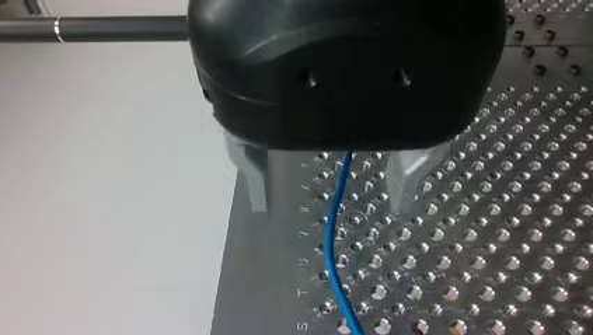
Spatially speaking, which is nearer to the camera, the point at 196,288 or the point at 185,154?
the point at 196,288

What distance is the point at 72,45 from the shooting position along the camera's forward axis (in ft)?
1.660

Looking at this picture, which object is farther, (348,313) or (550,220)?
(550,220)

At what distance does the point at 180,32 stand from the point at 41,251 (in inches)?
12.57

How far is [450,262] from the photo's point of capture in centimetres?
25.1

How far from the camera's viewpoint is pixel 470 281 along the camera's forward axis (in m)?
0.242

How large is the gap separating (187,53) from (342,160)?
261mm

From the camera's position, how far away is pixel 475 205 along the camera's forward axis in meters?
0.280

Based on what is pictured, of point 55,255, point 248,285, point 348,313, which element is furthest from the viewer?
point 55,255

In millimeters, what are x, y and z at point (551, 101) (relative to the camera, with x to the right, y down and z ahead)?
(210, -54, 352)

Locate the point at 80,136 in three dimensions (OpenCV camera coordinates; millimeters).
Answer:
(-192, -27, 383)

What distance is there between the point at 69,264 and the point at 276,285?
0.147 m

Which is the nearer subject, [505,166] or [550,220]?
[550,220]

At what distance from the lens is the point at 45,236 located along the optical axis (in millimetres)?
304

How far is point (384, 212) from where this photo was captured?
27.8 cm

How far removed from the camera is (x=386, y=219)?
10.86 inches

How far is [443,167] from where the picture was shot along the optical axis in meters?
0.304

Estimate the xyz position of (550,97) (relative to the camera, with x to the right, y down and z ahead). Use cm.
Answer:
(21.3, -5.9, 36.0)

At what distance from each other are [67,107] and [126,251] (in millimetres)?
198

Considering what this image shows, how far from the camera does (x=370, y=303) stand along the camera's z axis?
234mm

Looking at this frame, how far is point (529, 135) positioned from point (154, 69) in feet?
1.190

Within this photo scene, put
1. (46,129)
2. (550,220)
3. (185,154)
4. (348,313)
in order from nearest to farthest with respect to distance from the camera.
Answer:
(348,313) < (550,220) < (185,154) < (46,129)

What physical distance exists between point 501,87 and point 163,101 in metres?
0.307
